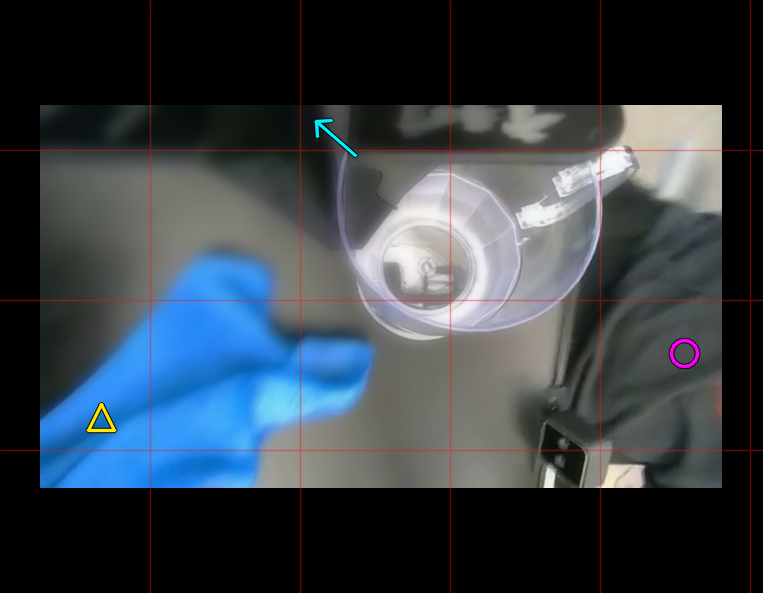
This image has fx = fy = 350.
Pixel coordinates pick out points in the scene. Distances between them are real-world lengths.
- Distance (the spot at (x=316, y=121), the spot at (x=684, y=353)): 601 mm.
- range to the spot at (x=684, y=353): 472 mm.
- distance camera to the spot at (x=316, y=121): 76 mm.
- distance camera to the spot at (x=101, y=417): 187 mm.
